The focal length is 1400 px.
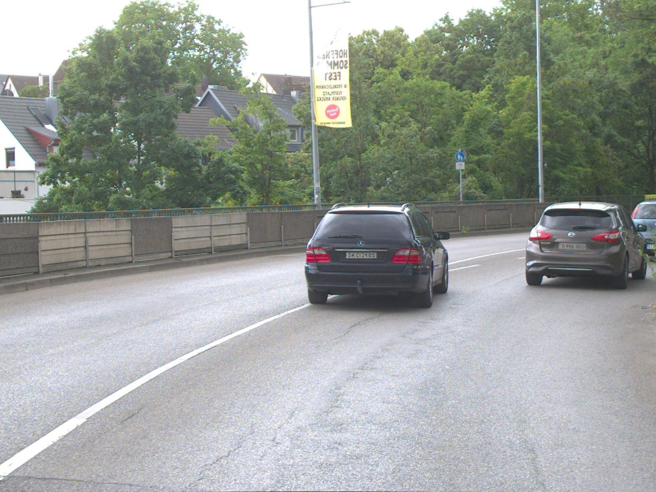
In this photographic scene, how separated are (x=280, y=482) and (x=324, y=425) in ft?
6.98

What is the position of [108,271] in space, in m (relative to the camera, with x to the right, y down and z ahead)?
(-3.94, 0.45, 25.22)

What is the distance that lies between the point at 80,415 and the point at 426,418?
101 inches

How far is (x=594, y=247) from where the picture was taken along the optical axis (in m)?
24.4

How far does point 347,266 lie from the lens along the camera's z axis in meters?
19.2

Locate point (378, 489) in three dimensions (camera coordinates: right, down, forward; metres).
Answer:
(0.29, 1.38, 8.05)

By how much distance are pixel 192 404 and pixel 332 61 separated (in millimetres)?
31612

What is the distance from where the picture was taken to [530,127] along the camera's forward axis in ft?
218

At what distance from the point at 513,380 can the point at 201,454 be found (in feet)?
15.3

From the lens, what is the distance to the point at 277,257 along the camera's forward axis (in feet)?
107

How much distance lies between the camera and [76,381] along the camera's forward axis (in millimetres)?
12179

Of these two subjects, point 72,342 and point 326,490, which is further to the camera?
point 72,342

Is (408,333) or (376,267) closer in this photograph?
(408,333)

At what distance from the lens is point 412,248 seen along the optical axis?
1921 cm

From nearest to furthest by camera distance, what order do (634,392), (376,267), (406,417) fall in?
(406,417)
(634,392)
(376,267)

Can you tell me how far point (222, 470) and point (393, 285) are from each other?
10.8 metres

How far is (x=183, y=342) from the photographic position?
15.4 meters

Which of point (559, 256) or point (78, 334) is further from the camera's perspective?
point (559, 256)

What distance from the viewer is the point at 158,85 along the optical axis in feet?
147

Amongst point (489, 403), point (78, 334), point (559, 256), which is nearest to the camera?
point (489, 403)

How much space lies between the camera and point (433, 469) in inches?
341

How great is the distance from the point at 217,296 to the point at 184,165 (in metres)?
24.7

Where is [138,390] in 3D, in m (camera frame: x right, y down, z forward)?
(-1.57, 1.19, 11.61)
